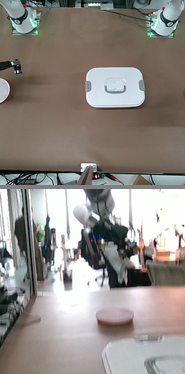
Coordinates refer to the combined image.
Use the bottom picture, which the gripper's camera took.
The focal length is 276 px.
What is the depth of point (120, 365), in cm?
54.7
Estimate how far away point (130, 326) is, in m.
1.198
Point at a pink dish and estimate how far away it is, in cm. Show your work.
Pixel: (115, 316)
Edge pixels: (96, 317), (133, 317)
Span in the image = 133 − 96 = 37 px
Physical span ≈ 17.4 cm
Distance = focal length × physical span ÷ span in the image = 276 × 17.4 ÷ 37 = 129.8 cm
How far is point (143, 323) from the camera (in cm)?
121.8
